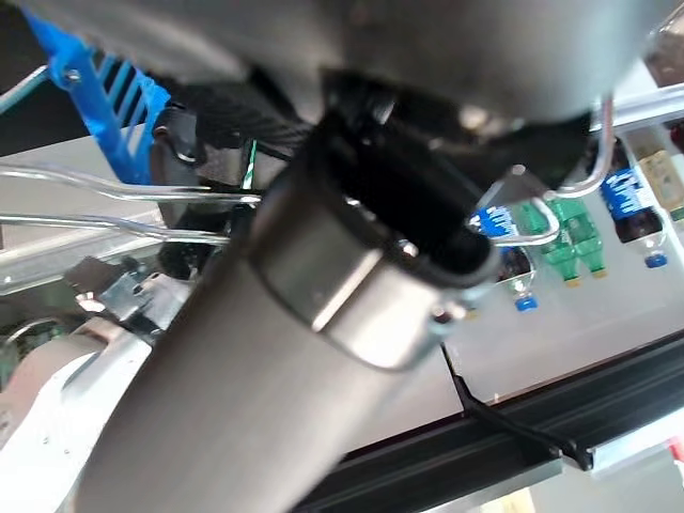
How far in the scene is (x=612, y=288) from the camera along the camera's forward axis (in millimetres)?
690

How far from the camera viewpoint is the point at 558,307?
2.236 feet

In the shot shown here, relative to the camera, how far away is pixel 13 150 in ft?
2.101

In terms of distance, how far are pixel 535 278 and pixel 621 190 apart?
236mm

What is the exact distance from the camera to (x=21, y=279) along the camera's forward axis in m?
0.393

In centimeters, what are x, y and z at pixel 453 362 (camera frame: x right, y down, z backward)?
(21.9, 17.6, -65.8)

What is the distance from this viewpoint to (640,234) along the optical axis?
0.499m

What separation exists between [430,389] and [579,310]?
360 millimetres

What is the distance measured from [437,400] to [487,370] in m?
0.120

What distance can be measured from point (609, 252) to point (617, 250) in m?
0.019

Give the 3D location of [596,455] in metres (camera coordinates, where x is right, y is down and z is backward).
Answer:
(0.282, 0.201, -0.362)

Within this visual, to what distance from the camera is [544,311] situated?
68.0cm

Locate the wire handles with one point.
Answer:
(128, 193)

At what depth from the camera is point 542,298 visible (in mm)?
685

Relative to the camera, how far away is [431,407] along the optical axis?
633 millimetres
